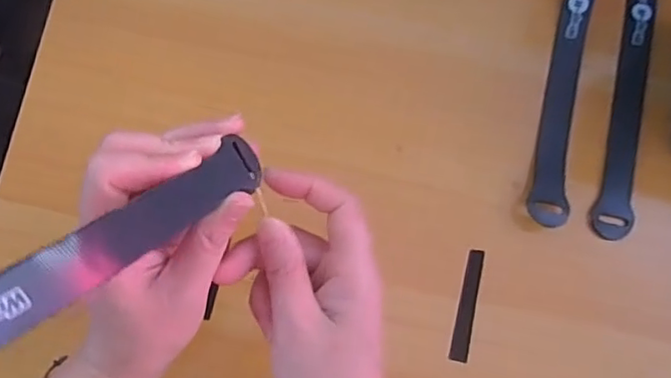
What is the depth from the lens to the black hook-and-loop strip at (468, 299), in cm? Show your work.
Opposite edges: (476, 249), (456, 363)
Physical size across the view ≈ 7.2 cm
Size in the image = √((476 - 456)² + (363 - 249)²) = 116 px
Focal length ≈ 600 px
Depth = focal length × physical size / size in the image = 600 × 7.2 / 116 = 37.2 cm
